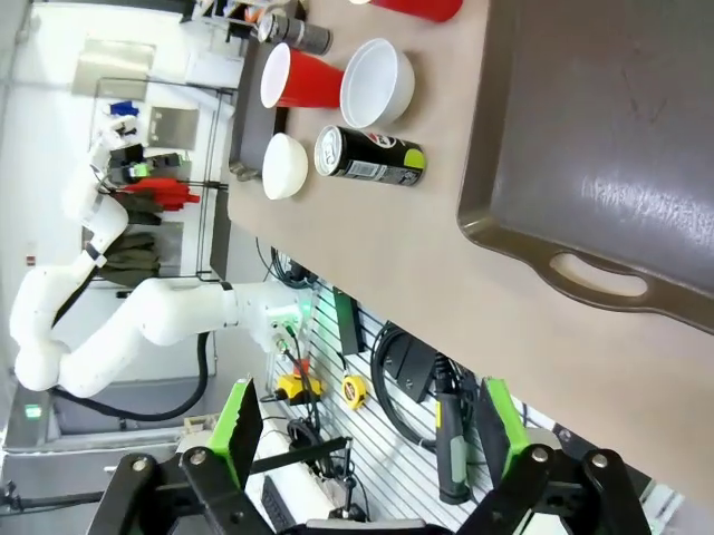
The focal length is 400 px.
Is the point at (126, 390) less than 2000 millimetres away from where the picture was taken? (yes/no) no
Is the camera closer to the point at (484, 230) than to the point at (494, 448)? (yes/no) no
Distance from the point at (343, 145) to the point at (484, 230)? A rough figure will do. They're about 156 millimetres apart.
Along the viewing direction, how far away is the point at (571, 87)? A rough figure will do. Somewhere near 281 millimetres.
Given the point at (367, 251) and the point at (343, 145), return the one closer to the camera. That's the point at (343, 145).
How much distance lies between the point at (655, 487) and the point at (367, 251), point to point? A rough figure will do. Around 471 millimetres.
